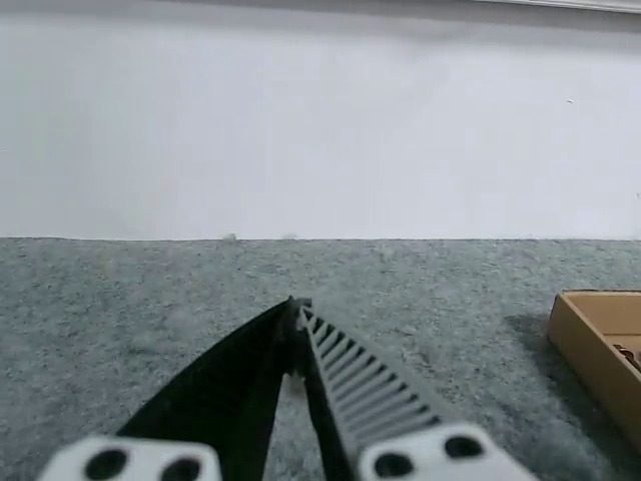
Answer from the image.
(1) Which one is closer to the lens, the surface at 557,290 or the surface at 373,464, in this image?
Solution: the surface at 373,464
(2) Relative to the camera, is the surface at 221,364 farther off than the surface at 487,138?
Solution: nope
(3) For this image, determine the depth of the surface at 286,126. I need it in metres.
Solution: 0.427 metres
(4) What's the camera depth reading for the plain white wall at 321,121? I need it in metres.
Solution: 0.429 metres
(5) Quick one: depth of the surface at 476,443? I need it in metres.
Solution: 0.078 metres
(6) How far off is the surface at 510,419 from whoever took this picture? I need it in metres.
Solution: 0.278 metres
